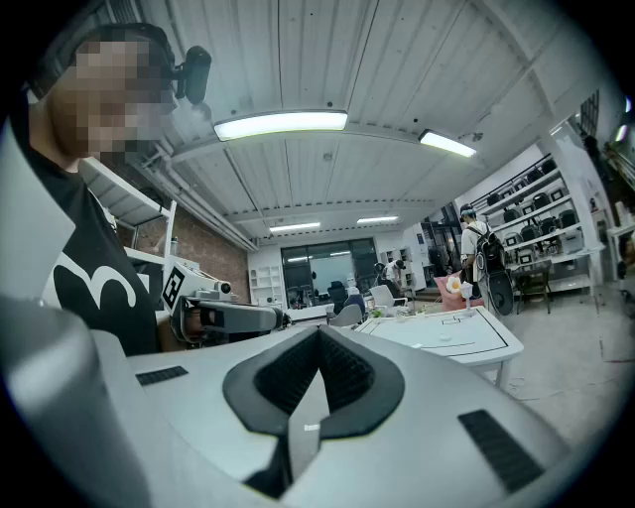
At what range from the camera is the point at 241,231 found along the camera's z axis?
4.087 meters

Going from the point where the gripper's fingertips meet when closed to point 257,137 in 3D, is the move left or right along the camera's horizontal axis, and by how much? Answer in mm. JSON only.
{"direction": "left", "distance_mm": 673}

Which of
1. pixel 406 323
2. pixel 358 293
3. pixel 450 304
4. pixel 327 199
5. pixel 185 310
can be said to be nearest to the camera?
pixel 185 310

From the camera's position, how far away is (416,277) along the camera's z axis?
4.840m

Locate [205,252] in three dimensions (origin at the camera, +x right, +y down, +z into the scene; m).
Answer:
(-2.259, -0.007, 2.555)

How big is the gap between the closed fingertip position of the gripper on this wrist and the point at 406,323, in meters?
0.984

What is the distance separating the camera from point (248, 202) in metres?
2.935

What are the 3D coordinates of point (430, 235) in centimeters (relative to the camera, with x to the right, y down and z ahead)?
(479.2, -74.7, 559.2)

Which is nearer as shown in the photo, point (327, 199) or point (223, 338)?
point (223, 338)

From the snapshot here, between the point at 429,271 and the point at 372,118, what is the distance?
5.908 meters

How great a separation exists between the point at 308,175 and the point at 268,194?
0.926 meters

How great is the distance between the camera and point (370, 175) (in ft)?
8.561

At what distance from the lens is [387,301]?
2.684 m

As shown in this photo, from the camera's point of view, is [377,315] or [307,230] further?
[307,230]

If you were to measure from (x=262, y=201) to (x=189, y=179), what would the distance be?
148.8 centimetres

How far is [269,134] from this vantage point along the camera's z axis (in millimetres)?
1323

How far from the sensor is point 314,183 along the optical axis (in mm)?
2683

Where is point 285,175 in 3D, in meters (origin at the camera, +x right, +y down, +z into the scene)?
(-0.586, -1.334, 2.358)

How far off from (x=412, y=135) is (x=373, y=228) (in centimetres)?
361.3

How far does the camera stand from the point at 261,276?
453.5 cm

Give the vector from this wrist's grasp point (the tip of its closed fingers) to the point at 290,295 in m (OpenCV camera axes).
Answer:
(-0.908, 1.273, 4.419)

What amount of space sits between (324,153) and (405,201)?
296.2 cm

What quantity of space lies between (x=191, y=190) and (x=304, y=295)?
3884 millimetres

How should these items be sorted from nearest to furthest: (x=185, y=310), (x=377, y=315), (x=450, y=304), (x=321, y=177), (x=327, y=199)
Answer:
(x=185, y=310) → (x=377, y=315) → (x=450, y=304) → (x=321, y=177) → (x=327, y=199)

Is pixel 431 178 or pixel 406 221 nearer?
pixel 431 178

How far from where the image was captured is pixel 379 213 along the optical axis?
4.259 m

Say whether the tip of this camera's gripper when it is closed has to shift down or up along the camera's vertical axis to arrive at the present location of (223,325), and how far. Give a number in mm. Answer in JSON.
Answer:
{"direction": "down", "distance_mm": 30}
